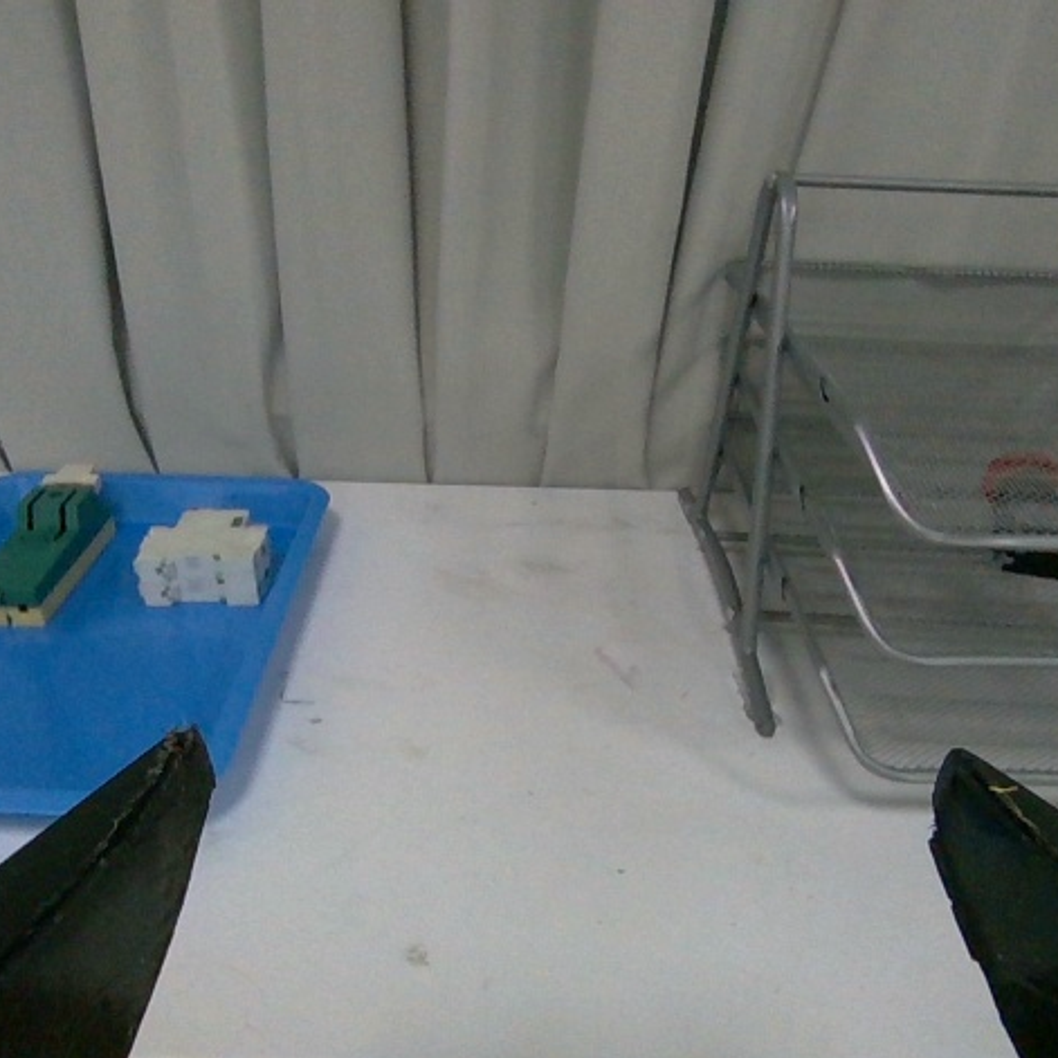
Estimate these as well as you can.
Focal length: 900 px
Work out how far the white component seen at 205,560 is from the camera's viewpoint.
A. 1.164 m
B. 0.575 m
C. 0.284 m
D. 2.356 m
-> B
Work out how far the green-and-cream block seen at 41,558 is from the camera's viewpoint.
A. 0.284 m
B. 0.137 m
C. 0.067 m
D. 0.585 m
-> D
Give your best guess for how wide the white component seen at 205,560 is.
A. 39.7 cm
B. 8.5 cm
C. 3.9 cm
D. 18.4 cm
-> B
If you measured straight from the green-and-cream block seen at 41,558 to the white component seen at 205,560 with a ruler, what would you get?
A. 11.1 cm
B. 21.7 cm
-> A
